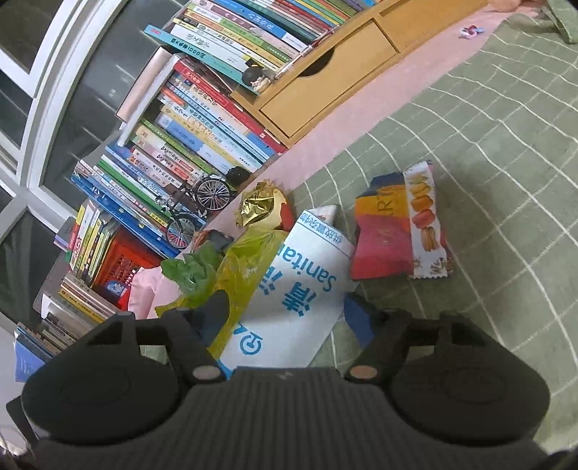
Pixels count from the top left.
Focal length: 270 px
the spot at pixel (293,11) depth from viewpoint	33.6 centimeters.
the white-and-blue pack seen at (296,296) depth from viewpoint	14.0 centimeters.
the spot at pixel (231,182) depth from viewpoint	49.5 centimeters.
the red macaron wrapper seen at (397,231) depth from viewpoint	13.5 centimeters.
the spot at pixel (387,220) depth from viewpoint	13.9 centimeters.
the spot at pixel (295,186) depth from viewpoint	31.5 centimeters.
